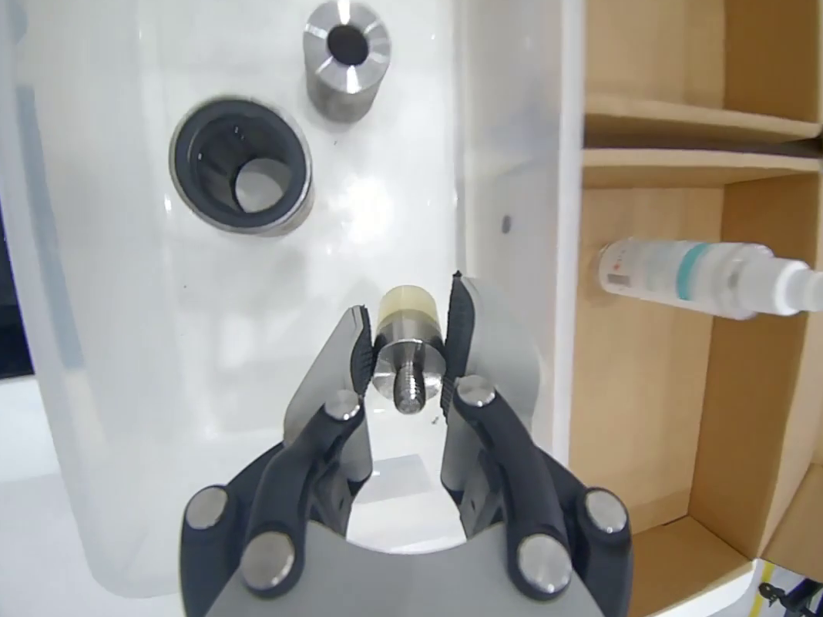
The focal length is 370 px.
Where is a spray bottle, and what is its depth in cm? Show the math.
Position in the image: (713, 279)
Edges: (732, 319), (735, 242)
Size in the image = √((735 − 732)² + (319 − 242)²) = 77 px
True size ≈ 3.9 cm
Distance from the camera = focal length × true size ÷ size in the image = 370 × 3.9 ÷ 77 = 18.7 cm
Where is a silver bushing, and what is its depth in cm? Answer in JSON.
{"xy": [344, 58], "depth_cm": 15.9}
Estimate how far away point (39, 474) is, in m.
0.41
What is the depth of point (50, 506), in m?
0.43
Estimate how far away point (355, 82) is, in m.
0.16
